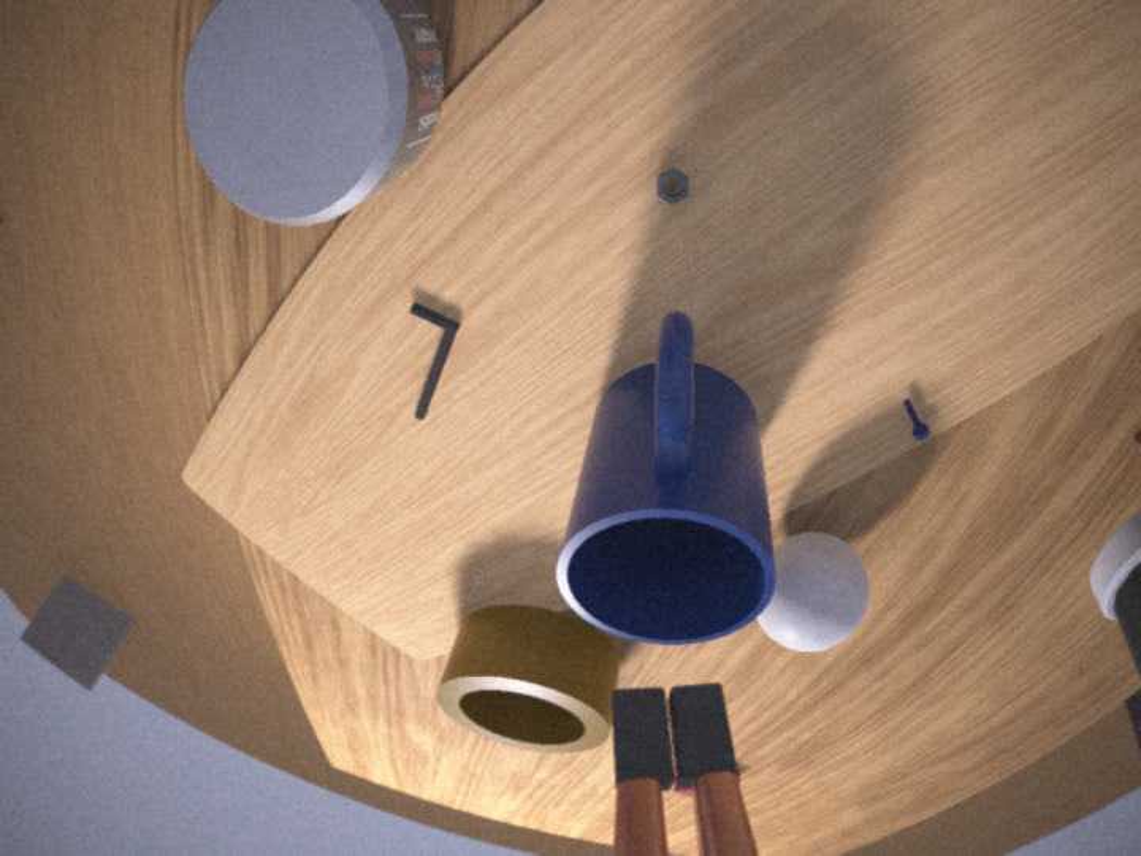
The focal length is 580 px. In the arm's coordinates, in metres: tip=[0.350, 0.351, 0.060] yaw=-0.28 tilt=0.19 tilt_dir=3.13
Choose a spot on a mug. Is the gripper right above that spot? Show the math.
Mug: at (720, 487)
Spot straight below the gripper: (678, 518)
Error right in the image ≈ 0.011 m
Error up in the image ≈ 0.000 m
Image right, in the arm's axes = (cos(yaw), sin(yaw)) = (cos(-0.28), sin(-0.28)) = (0.961, -0.276)
Image up, in the arm's axes = (-sin(yaw), cos(yaw)) = (0.276, 0.961)
Move = error right × image right + error up × image up = 0.011 × (0.961, -0.276) + 0.000 × (0.276, 0.961) = (0.011, -0.003) m
New position = tip + move = (0.350, 0.351) + (0.011, -0.003) = (0.361, 0.348) m
Distance to move = √(0.011² + (-0.003)²) = 0.011 m
Lined up (within 0.02 m)? 0.011 < 0.02, so yes
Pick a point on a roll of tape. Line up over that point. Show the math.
Roll of tape: at (533, 666)
Spot straight below the gripper: (678, 518)
Error right in the image ≈ -0.059 m
Error up in the image ≈ -0.161 m
Image right, in the arm's axes = (cos(yaw), sin(yaw)) = (cos(-0.28), sin(-0.28)) = (0.961, -0.276)
Image up, in the arm's axes = (-sin(yaw), cos(yaw)) = (0.276, 0.961)
Move = error right × image right + error up × image up = -0.059 × (0.961, -0.276) + (-0.161) × (0.276, 0.961) = (-0.101, -0.138) m
New position = tip + move = (0.350, 0.351) + (-0.101, -0.138) = (0.249, 0.213) m
Distance to move = √((-0.101)² + (-0.138)²) = 0.171 m
Lined up before the move (within 0.02 m)? 0.171 ≥ 0.02, so no
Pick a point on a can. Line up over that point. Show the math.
Can: at (311, 102)
Spot straight below the gripper: (678, 518)
Error right in the image ≈ -0.106 m
Error up in the image ≈ 0.103 m
Image right, in the arm's axes = (cos(yaw), sin(yaw)) = (cos(-0.28), sin(-0.28)) = (0.961, -0.276)
Image up, in the arm's axes = (-sin(yaw), cos(yaw)) = (0.276, 0.961)
Move = error right × image right + error up × image up = -0.106 × (0.961, -0.276) + 0.103 × (0.276, 0.961) = (-0.073, 0.128) m
New position = tip + move = (0.350, 0.351) + (-0.073, 0.128) = (0.277, 0.479) m
Distance to move = √((-0.073)² + 0.128²) = 0.147 m
Lined up before the move (within 0.02 m)? 0.147 ≥ 0.02, so no
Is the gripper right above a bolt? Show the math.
Bolt: at (919, 428)
Spot straight below the gripper: (678, 518)
Error right in the image ≈ 0.097 m
Error up in the image ≈ -0.014 m, ignoring height (the point only appears above the landing spot because of the viewpoint)
Image right, in the arm's axes = (cos(yaw), sin(yaw)) = (cos(-0.28), sin(-0.28)) = (0.961, -0.276)
Image up, in the arm's axes = (-sin(yaw), cos(yaw)) = (0.276, 0.961)
Move = error right × image right + error up × image up = 0.097 × (0.961, -0.276) + (-0.014) × (0.276, 0.961) = (0.089, -0.040) m
New position = tip + move = (0.350, 0.351) + (0.089, -0.040) = (0.439, 0.311) m
Distance to move = √(0.089² + (-0.040)²) = 0.098 m
Lined up (within 0.02 m)? 0.098 ≥ 0.02, so no
